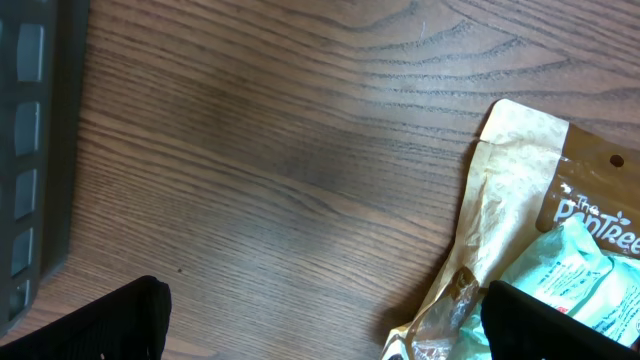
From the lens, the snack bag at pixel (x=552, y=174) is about 0.188 metres away.
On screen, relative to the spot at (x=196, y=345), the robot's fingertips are higher.
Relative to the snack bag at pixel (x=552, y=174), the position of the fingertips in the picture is lower.
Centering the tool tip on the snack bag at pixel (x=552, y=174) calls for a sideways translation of 0.136 metres right.
